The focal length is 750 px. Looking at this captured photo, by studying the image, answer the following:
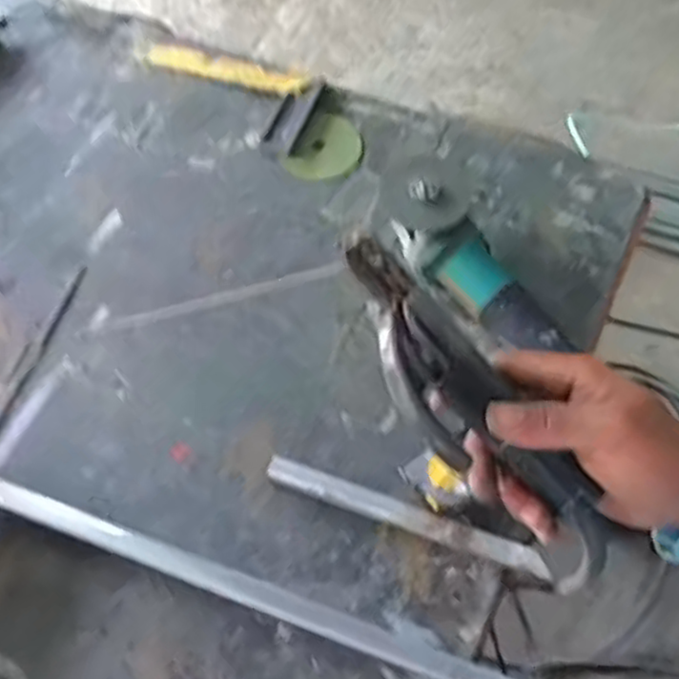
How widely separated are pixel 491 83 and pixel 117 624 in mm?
1612

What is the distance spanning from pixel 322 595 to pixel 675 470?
40.1 cm

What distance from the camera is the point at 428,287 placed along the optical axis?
2.713 ft

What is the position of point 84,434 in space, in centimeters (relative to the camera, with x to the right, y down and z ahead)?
(-25.7, 9.5, 75.8)

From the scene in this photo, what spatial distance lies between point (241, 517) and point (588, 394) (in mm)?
421

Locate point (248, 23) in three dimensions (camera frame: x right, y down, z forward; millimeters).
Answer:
(-260, -904, 2156)

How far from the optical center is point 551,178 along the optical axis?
2.918 feet

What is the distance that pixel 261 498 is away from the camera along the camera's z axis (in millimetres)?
724

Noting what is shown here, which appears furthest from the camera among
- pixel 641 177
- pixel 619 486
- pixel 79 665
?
pixel 641 177

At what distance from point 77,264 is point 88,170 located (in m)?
0.133

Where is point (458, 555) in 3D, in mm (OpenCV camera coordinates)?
(109, 198, 687)

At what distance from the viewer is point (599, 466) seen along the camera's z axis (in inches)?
14.74

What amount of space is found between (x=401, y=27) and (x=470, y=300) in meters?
1.613

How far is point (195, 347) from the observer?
799mm

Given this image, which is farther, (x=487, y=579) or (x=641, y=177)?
(x=641, y=177)

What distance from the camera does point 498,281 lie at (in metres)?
0.741

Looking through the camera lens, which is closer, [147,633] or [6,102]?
[147,633]

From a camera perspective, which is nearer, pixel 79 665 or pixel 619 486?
pixel 619 486

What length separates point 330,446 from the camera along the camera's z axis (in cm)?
73.7

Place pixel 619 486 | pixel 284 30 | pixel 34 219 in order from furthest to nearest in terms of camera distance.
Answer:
pixel 284 30 → pixel 34 219 → pixel 619 486

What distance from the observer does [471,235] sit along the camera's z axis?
0.769 metres

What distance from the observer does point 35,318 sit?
2.699 feet

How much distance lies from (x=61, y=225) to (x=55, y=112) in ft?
0.579
